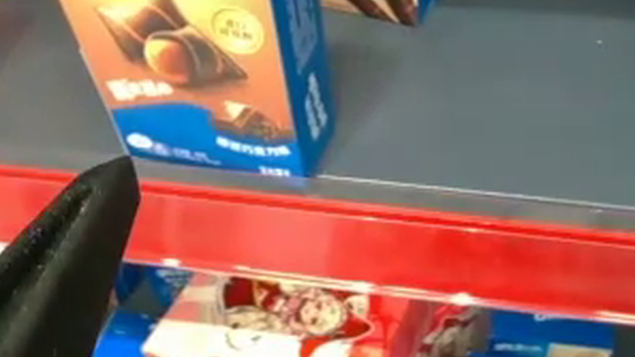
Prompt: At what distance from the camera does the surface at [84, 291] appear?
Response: Approx. 10.4cm

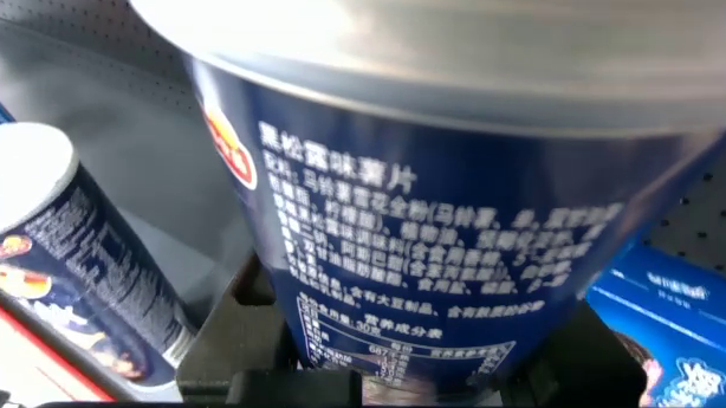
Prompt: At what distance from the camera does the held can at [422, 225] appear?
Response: Approx. 4.7cm

